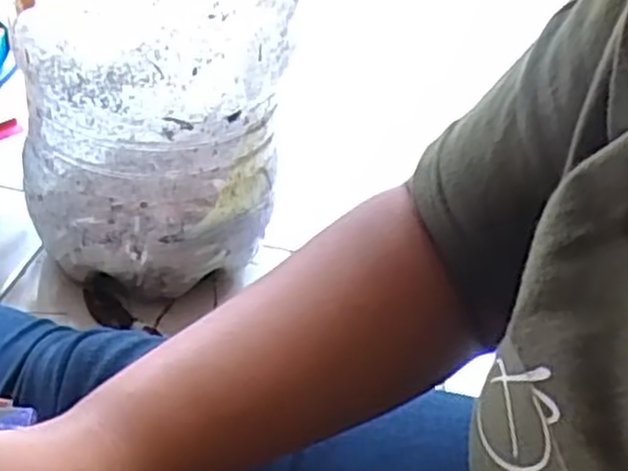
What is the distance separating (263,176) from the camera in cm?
68.9

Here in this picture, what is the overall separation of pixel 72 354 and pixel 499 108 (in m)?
0.307

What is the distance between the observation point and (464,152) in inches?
12.60

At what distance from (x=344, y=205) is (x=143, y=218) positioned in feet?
5.718

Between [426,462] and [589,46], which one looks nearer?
[589,46]

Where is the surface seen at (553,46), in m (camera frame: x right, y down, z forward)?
(0.081, -0.066, 0.289)

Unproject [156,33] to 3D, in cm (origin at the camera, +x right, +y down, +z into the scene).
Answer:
(-11.2, -14.4, 53.9)

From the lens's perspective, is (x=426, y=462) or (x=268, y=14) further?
(x=268, y=14)

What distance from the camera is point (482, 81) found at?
7.317 ft

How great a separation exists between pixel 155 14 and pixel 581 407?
0.421 metres

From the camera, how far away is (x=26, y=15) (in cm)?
56.3

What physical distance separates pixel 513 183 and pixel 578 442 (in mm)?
118

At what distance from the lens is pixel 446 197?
12.93 inches

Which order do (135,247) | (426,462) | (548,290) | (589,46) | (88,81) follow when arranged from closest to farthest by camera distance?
1. (548,290)
2. (589,46)
3. (426,462)
4. (88,81)
5. (135,247)

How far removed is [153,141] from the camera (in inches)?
23.39

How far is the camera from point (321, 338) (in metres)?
0.309

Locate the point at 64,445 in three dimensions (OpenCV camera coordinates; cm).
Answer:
(-8.1, 6.8, 24.5)

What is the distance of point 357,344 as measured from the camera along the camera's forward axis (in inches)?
12.54

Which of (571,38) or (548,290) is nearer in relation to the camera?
(548,290)

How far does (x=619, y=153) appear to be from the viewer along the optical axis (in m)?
0.223

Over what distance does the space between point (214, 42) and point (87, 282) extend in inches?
10.79

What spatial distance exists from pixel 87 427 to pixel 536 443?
0.453 ft

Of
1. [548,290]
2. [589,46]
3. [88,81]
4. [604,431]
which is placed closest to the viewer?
[604,431]
